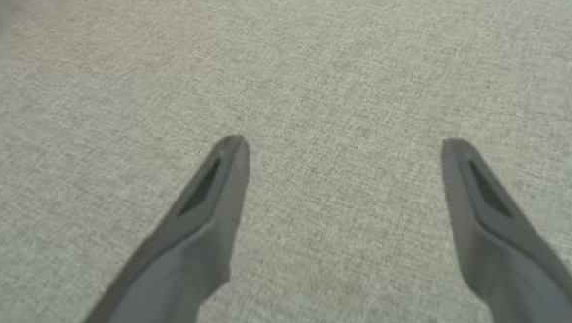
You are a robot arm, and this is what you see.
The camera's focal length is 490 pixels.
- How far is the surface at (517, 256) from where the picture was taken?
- Its depth is about 7.6 cm.
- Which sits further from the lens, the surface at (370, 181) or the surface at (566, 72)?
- The more distant is the surface at (566, 72).
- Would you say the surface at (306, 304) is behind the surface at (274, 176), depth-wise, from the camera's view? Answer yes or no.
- no
